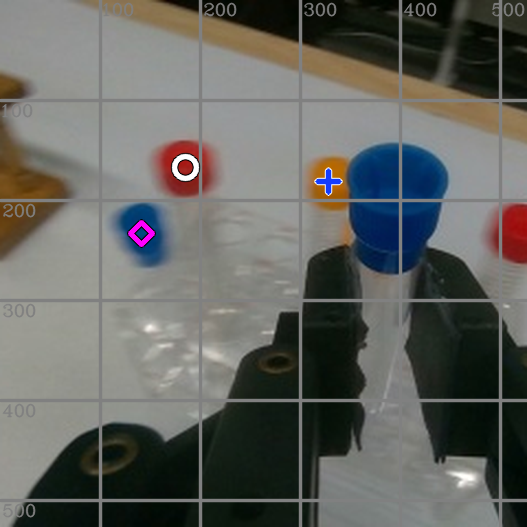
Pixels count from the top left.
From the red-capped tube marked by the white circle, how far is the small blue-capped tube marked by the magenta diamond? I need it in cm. 2.7
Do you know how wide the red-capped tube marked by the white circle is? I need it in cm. 1.9
